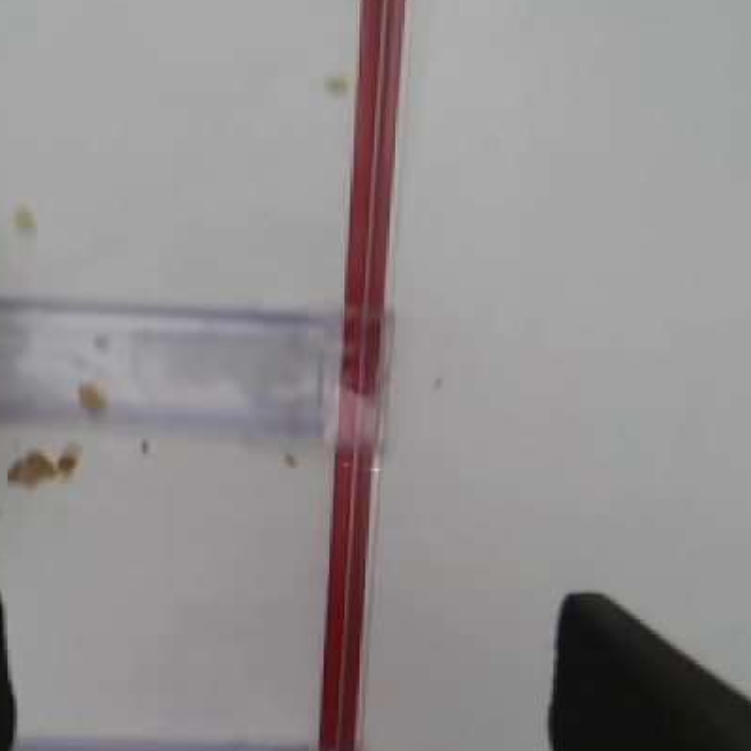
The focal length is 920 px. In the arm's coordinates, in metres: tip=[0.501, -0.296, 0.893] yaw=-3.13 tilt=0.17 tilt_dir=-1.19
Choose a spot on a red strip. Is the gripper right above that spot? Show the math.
Red strip: at (377, 119)
Going straight down, the gripper lands at: (308, 429)
Error right in the image: about 0.015 m
Error up in the image: about 0.079 m
Image right, in the arm's axes = (cos(yaw), sin(yaw)) = (cos(-3.13), sin(-3.13)) = (-1.000, -0.012)
Image up, in the arm's axes = (-sin(yaw), cos(yaw)) = (0.012, -1.000)
Move = error right * image right + error up * image up = 0.015 * (-1.000, -0.012) + 0.079 * (0.012, -1.000) = (-0.014, -0.079) m
Target = tip + move = (0.501, -0.296) + (-0.014, -0.079) = (0.487, -0.375) m
Distance to move = sqrt((-0.014)^2 + (-0.079)^2) = 0.080 m
Lined up (within 0.02 m)? 0.080 >= 0.02, so no
